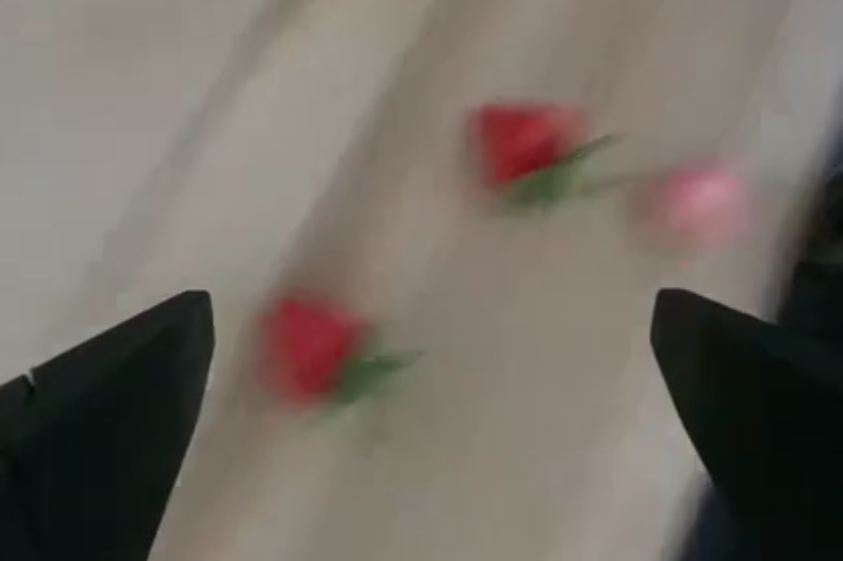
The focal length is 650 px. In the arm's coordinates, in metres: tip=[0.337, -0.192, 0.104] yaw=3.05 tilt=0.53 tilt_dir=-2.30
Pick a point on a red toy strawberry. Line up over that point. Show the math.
Red toy strawberry: pixel (326, 366)
Going straight down, the gripper lands at: (301, 293)
Offset right in the picture: about 0.005 m
Offset up in the picture: about -0.021 m
Picture right, in the arm's axes = (cos(yaw), sin(yaw)) = (cos(3.05), sin(3.05)) = (-0.996, 0.091)
Picture up, in the arm's axes = (-sin(yaw), cos(yaw)) = (-0.091, -0.996)
Move = offset right * picture right + offset up * picture up = 0.005 * (-0.996, 0.091) + (-0.021) * (-0.091, -0.996) = (-0.003, 0.021) m
Target = tip + move = (0.337, -0.192) + (-0.003, 0.021) = (0.334, -0.171) m
Length of the move = sqrt((-0.003)^2 + 0.021^2) = 0.021 m
Lined up before the move (within 0.02 m)? 0.021 >= 0.02, so no
